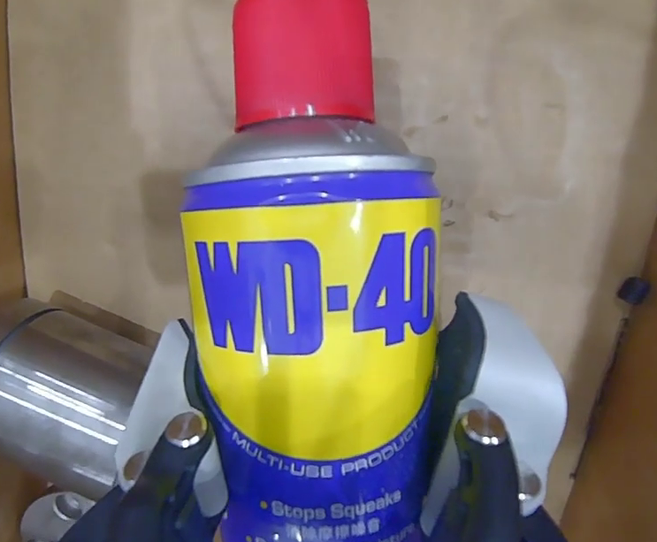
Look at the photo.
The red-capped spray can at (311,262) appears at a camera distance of eight centimetres.
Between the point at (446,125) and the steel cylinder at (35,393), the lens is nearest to the steel cylinder at (35,393).
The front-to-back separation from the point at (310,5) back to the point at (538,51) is five centimetres.
